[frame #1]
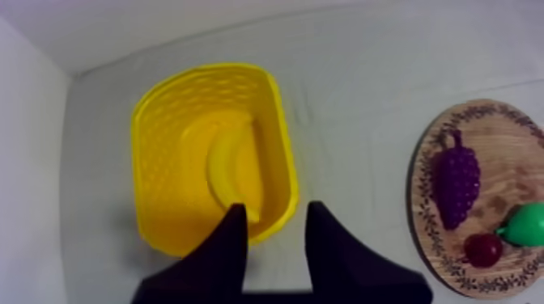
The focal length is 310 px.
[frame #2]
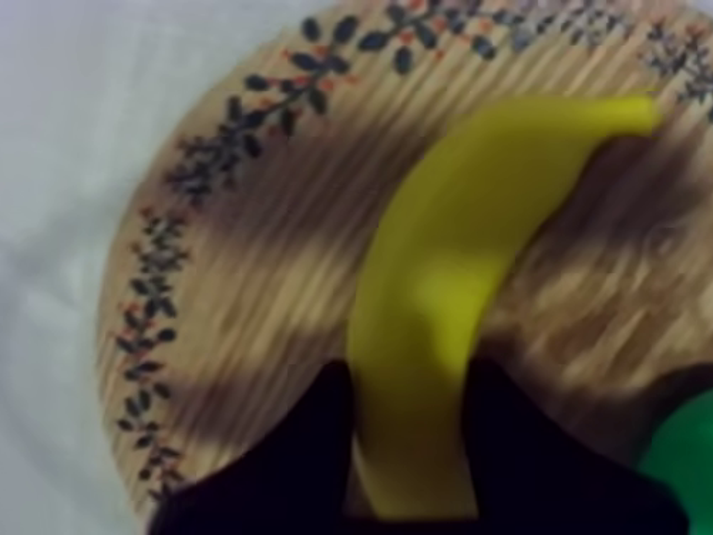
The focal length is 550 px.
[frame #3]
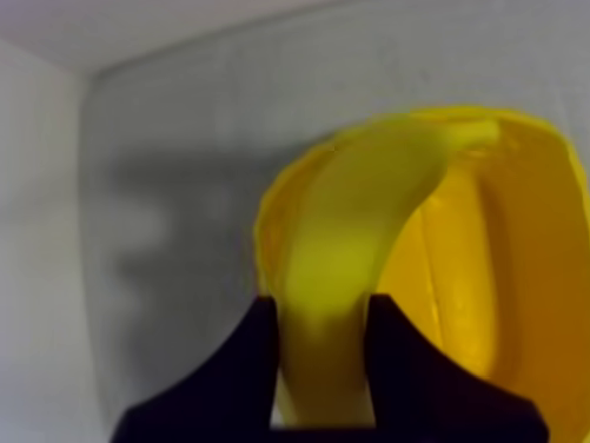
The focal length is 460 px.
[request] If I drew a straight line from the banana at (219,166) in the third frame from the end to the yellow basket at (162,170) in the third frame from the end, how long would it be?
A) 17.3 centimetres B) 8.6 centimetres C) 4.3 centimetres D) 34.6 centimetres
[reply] B)
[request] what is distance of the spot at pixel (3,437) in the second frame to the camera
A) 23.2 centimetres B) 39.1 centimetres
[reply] A)
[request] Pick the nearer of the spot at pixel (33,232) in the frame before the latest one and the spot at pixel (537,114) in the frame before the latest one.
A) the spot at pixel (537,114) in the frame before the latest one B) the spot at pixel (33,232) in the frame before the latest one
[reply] A)
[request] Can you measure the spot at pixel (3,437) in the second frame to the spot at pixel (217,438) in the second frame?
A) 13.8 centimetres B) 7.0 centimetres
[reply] A)
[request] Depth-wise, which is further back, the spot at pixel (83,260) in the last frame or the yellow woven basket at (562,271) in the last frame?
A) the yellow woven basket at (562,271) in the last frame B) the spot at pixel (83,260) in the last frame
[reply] B)
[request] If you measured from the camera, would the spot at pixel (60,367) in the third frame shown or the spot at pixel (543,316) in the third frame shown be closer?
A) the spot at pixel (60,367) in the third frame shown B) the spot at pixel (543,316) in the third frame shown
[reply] B)
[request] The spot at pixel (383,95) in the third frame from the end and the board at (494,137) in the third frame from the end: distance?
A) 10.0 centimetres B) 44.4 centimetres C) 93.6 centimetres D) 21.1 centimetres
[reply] D)
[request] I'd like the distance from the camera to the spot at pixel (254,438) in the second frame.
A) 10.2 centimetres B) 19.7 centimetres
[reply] B)
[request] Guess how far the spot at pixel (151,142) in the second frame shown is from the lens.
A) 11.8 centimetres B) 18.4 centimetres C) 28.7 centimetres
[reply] B)
